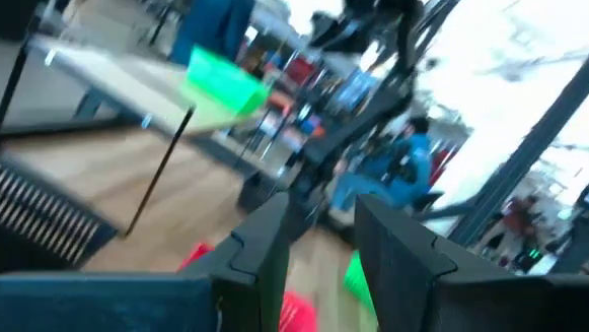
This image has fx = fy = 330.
> What's the along-axis gap between the gripper tips and the black basket located at (38,231)?
A: 33.2 cm
B: 16.8 cm
C: 129.1 cm
D: 65.5 cm
B: 16.8 cm
> I'd like to know the vertical offset, gripper frame, from my fingers' line to the black basket located at (38,231).
A: 12.2 cm up
B: 12.2 cm down
B: 12.2 cm down
